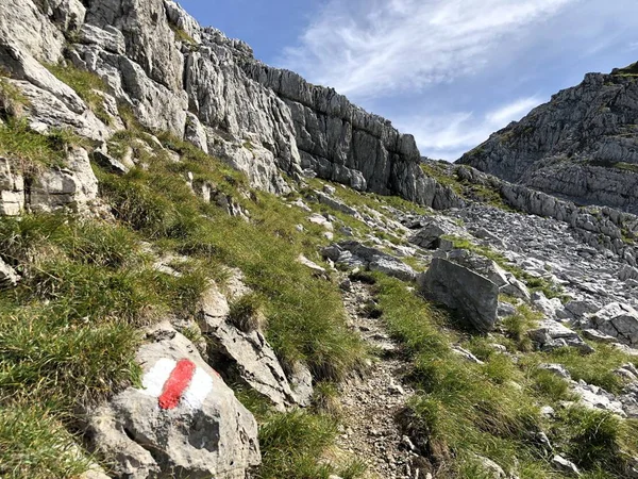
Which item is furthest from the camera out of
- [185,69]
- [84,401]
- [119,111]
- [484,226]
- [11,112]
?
[484,226]

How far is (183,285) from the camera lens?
6.07 m

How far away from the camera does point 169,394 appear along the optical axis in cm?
394

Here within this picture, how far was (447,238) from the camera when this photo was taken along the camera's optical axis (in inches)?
957

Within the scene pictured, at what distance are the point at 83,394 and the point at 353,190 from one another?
4647 cm

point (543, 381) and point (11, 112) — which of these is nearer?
point (11, 112)

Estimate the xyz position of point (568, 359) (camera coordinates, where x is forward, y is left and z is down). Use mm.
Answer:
(10469, -7620, 3656)

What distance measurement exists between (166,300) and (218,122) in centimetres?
2483

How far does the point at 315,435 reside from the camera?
5.20 meters

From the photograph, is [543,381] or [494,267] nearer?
[543,381]

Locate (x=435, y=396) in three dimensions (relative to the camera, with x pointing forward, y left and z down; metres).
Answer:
(7.00, -2.38, 3.20)

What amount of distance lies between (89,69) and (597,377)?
22.6 meters

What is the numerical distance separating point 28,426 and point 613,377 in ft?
41.9

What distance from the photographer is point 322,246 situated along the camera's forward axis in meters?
17.1

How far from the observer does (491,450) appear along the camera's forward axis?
242 inches

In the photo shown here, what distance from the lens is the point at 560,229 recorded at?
48.0 metres

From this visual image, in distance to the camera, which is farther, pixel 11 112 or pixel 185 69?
pixel 185 69

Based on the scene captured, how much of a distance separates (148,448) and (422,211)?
4961 cm

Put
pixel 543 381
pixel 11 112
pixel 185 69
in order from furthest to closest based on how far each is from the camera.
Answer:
1. pixel 185 69
2. pixel 543 381
3. pixel 11 112

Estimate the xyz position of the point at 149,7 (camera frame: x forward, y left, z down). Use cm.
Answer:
(2206, 1092, -1489)

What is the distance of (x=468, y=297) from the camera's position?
12.0m

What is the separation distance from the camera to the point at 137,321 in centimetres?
482

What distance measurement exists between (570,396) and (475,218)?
4348cm
